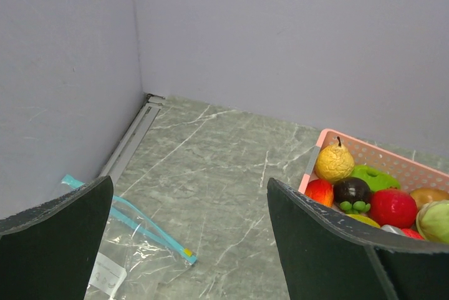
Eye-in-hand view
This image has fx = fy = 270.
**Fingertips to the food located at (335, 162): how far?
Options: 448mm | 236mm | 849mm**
448mm

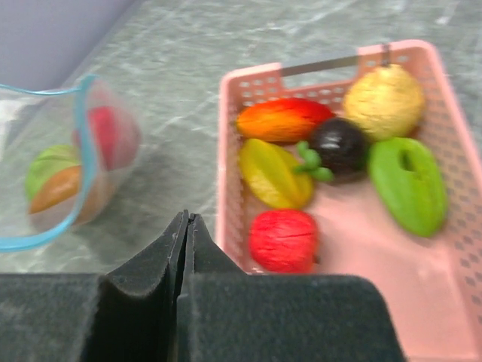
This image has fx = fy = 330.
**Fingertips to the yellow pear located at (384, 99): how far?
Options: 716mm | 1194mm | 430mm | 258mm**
258mm

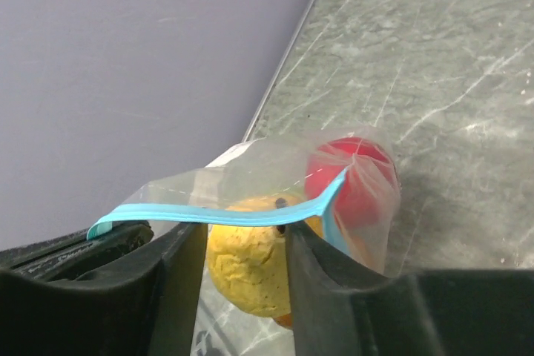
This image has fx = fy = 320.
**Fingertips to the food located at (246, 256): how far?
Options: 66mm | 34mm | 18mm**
18mm

